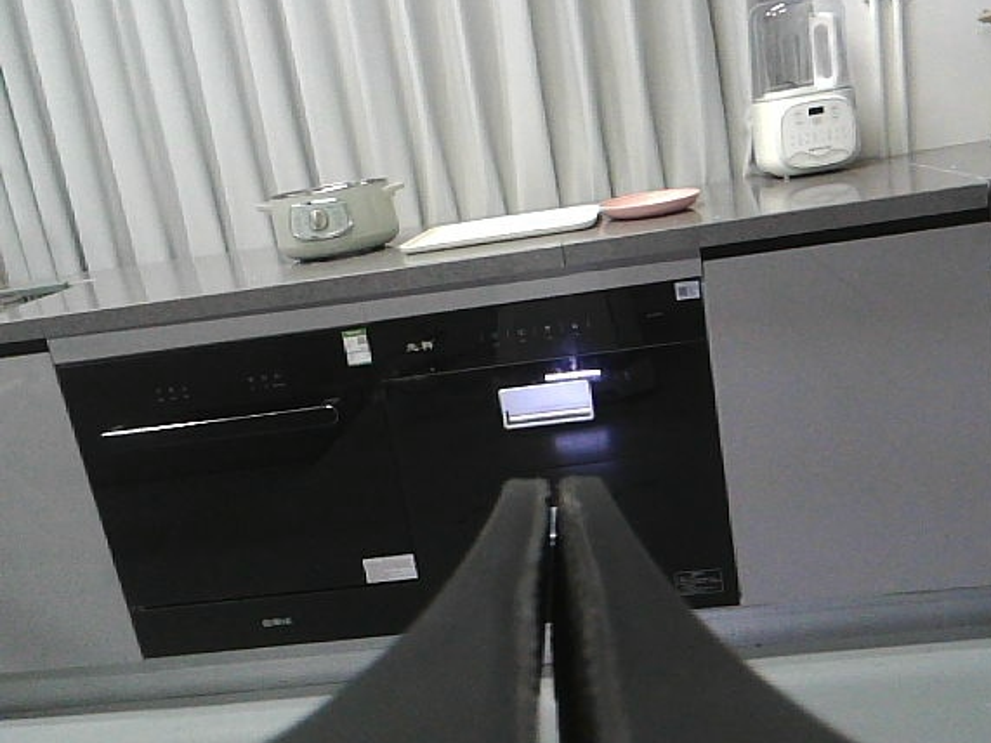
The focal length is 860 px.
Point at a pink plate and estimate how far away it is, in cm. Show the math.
Pixel: (643, 205)
Opposite edges: (601, 210), (697, 197)
Size in the image = sqrt((697 - 601)^2 + (210 - 197)^2) = 97 px
Physical size: about 17.7 cm
Depth = focal length * physical size / size in the image = 860 * 17.7 / 97 = 156.9 cm
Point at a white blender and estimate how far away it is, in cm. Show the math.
Pixel: (804, 106)
Opposite edges: (753, 90), (848, 78)
Size in the image = sqrt((848 - 753)^2 + (90 - 78)^2) = 96 px
Physical size: about 21.2 cm
Depth = focal length * physical size / size in the image = 860 * 21.2 / 96 = 189.9 cm
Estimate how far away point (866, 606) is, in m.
1.574
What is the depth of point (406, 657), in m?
0.074
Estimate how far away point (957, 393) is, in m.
1.444
